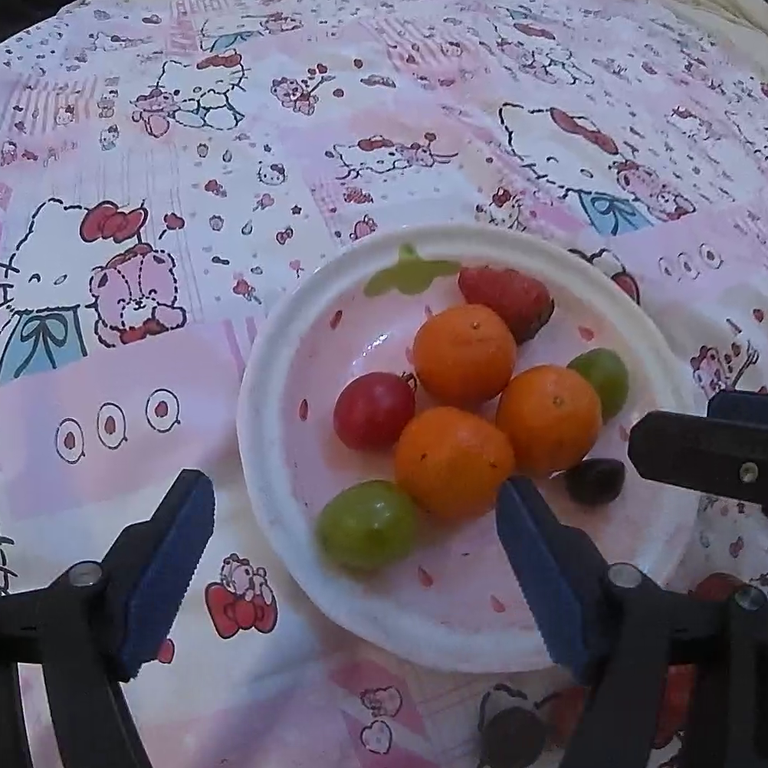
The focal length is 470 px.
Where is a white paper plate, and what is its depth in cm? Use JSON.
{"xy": [267, 402], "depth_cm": 17.5}
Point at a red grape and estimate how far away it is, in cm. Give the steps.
Location: (372, 409)
Opposite edges: (348, 447), (396, 374)
Span in the image = √((396 - 348)² + (447 - 374)²) = 87 px
Actual span ≈ 3.3 cm
Distance = focal length · actual span / span in the image = 470 · 3.3 / 87 = 17.8 cm
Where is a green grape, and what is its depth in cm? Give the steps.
Location: (366, 526)
Opposite edges: (319, 552), (415, 504)
Span in the image = √((415 - 319)² + (552 - 504)²) = 107 px
Actual span ≈ 3.6 cm
Distance = focal length · actual span / span in the image = 470 · 3.6 / 107 = 15.8 cm
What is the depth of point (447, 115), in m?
0.295
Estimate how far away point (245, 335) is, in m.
0.193
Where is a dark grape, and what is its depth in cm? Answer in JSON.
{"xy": [512, 740], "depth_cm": 11.5}
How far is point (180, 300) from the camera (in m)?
0.198
